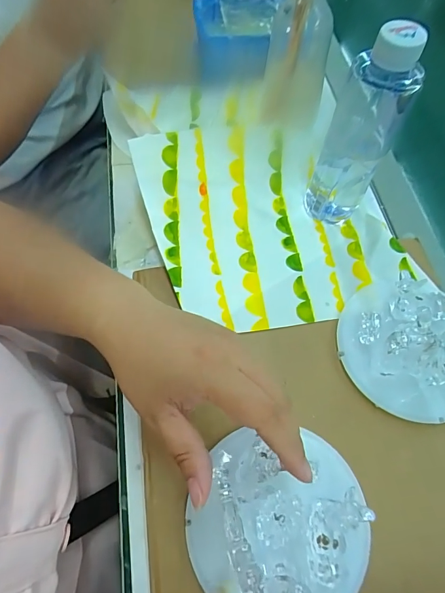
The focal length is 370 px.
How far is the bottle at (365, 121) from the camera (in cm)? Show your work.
Edge pixels: (414, 20), (317, 220)
True size ≈ 19.7 cm
Size in the image = √((414 − 317)² + (220 − 20)²) = 222 px
Distance from the camera = focal length × true size ÷ size in the image = 370 × 19.7 ÷ 222 = 32.8 cm
